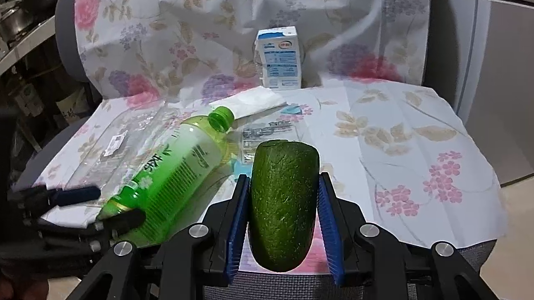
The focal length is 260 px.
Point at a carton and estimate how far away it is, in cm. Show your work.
Location: (280, 58)
Edges: (261, 60), (300, 57)
Size in the image = sqrt((300 - 261)**2 + (60 - 57)**2) = 39 px
True size ~ 6.8 cm
Distance from the camera = focal length * true size / size in the image = 260 * 6.8 / 39 = 45.3 cm
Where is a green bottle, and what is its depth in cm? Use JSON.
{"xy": [171, 168], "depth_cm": 22.6}
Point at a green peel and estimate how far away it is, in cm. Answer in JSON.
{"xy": [282, 201], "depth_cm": 10.2}
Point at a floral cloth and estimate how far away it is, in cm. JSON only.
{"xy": [399, 135], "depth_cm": 29.5}
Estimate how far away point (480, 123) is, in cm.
45.7
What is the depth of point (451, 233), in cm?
17.3
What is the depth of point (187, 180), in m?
0.238
